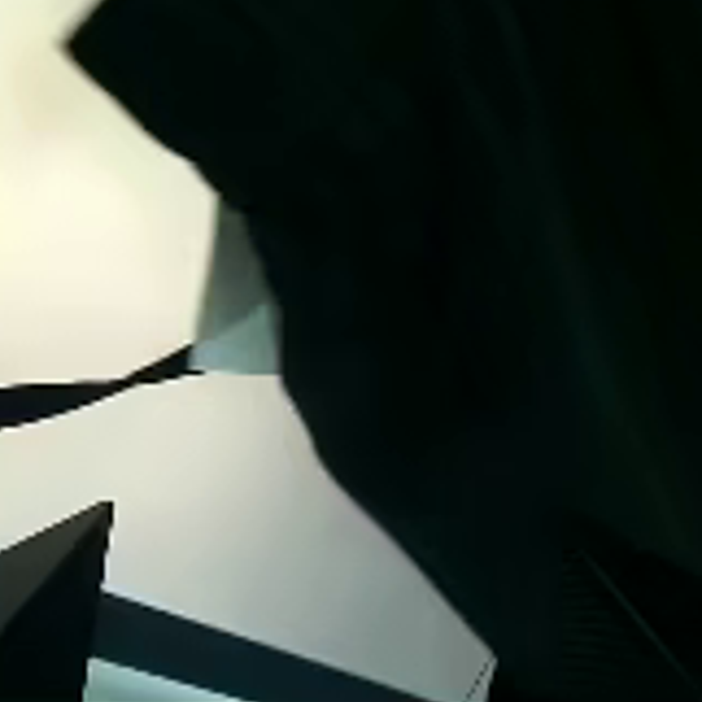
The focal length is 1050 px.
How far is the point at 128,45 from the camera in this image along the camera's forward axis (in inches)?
7.92

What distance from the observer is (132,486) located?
0.745 ft

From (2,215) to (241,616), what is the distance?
0.346 feet

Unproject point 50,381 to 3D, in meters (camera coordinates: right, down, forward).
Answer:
(-0.062, 0.006, 0.216)

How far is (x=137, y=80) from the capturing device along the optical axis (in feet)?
0.668

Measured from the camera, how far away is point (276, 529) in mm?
244

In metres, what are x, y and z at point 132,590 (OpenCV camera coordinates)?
(-0.048, 0.053, 0.230)

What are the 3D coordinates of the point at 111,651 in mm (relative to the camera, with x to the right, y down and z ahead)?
(-53, 67, 230)

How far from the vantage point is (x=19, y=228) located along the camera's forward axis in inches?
8.20

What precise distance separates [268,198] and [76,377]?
0.055 meters

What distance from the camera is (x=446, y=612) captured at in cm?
26.8

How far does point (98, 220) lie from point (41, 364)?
32 mm

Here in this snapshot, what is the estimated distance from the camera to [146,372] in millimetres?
225

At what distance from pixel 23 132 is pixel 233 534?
99mm

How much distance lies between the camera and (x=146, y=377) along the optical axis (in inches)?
8.86

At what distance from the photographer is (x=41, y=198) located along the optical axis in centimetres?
20.9

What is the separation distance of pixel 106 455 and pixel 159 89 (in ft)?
0.255

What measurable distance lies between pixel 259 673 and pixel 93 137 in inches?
5.06
